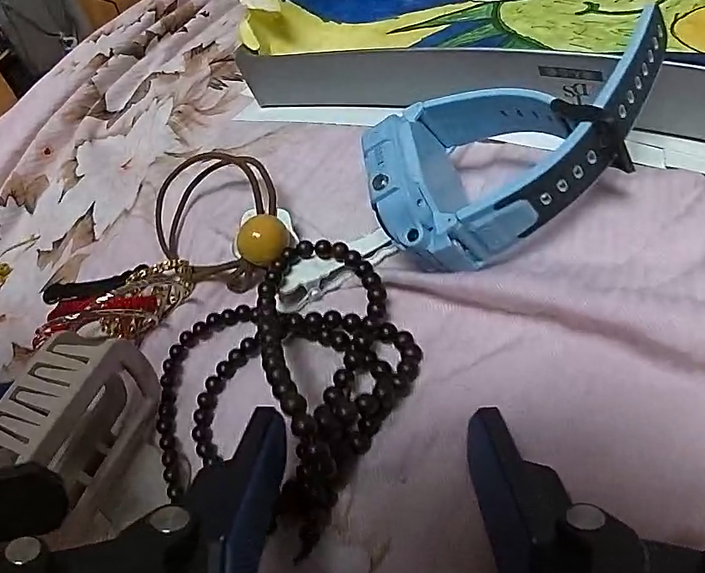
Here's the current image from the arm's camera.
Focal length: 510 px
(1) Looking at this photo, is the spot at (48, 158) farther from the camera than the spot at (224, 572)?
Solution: Yes.
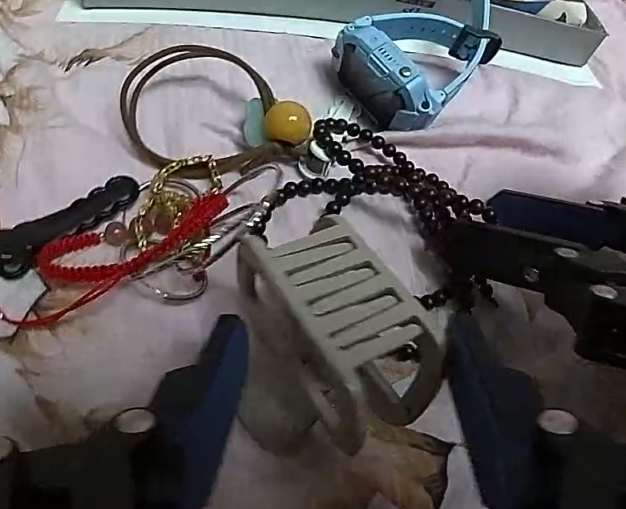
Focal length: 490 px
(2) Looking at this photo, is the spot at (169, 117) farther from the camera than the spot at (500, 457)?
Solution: Yes.
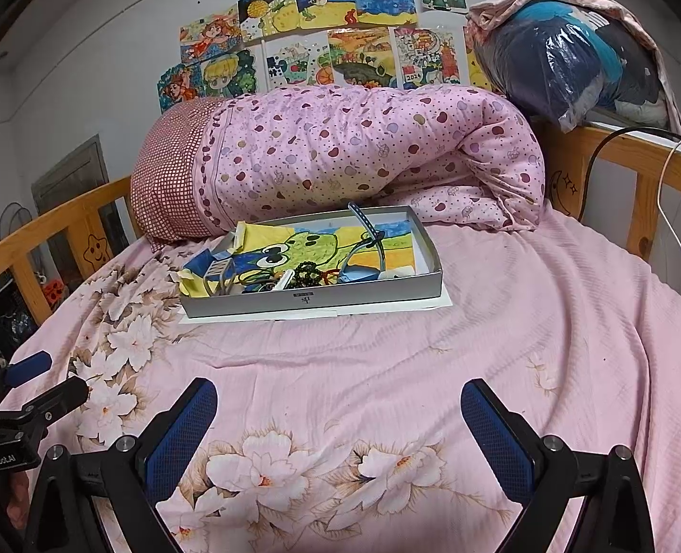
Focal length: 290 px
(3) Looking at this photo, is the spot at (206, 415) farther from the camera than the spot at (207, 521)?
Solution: No.
